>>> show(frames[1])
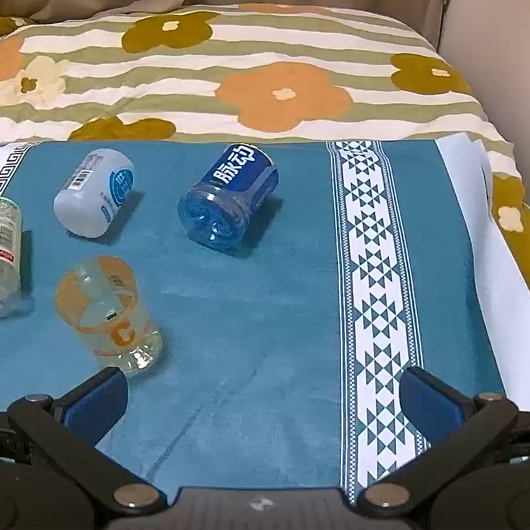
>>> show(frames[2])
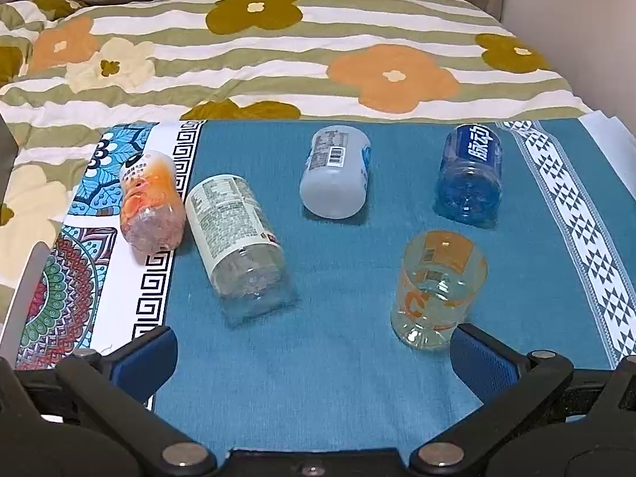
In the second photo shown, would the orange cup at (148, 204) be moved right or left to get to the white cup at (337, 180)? Right
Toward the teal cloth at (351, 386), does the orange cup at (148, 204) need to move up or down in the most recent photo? Down
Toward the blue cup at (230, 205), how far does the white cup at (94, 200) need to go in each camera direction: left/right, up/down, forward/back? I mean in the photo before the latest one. Right 0.125 m, then down 0.010 m, then back 0.015 m
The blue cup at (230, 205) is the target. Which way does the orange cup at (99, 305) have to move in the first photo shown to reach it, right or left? Right
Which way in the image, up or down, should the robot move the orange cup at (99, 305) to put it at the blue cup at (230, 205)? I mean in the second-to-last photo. Up
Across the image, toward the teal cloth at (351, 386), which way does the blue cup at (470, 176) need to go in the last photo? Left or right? Left
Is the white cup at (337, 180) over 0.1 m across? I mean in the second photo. No
